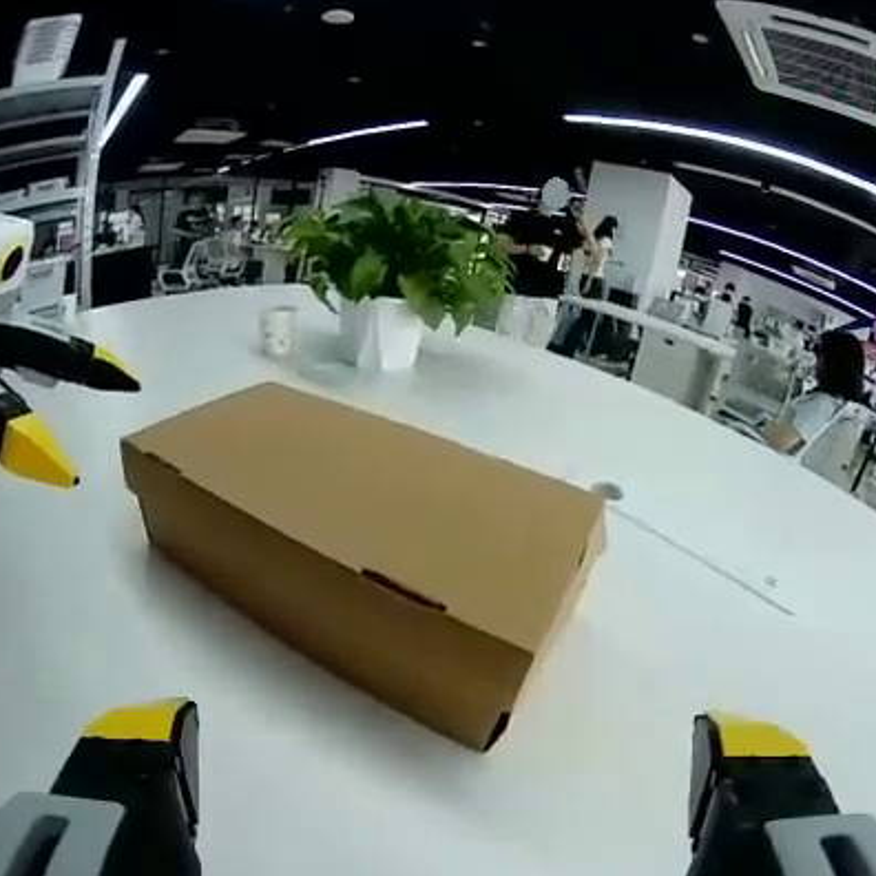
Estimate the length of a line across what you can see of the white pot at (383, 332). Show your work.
True size ≈ 13.5 cm
Edge pixels: (341, 335), (421, 335)
Size in the image = 421 - 341 = 80 px
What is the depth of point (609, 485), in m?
0.518
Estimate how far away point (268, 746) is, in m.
0.202
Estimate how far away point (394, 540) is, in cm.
21.9
